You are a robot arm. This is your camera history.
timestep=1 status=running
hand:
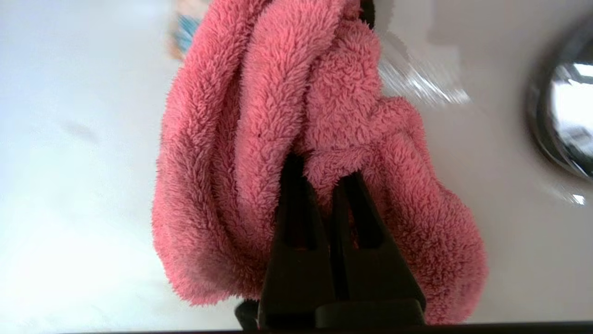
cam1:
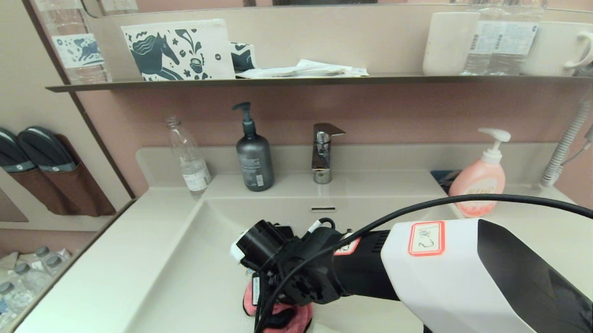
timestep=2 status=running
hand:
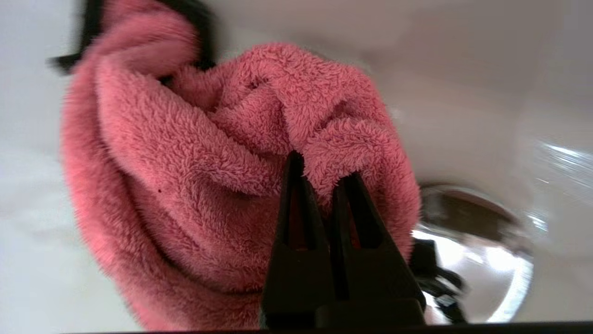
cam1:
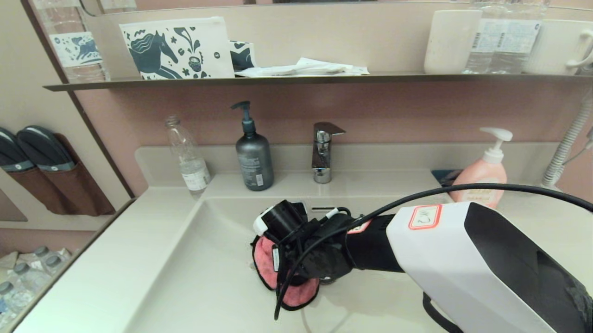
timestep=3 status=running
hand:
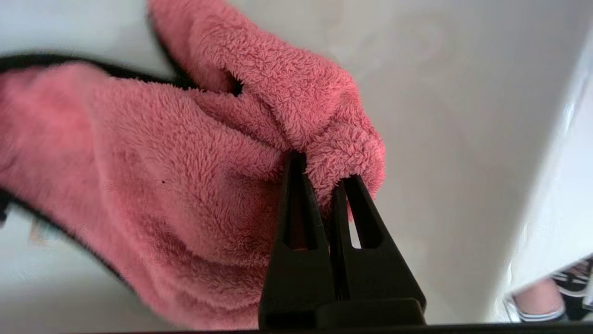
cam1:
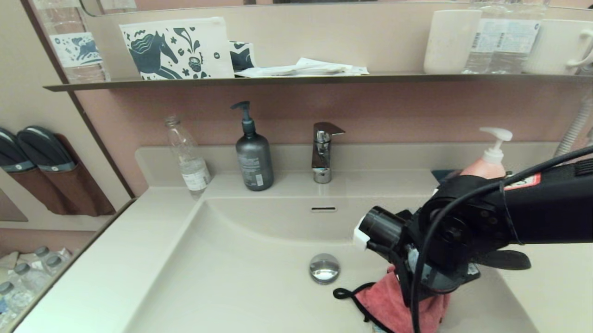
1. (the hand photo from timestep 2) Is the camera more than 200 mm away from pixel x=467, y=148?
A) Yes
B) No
B
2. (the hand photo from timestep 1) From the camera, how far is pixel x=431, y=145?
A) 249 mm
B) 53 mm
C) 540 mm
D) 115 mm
D
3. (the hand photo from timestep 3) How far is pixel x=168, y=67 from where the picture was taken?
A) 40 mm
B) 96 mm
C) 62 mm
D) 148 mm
D
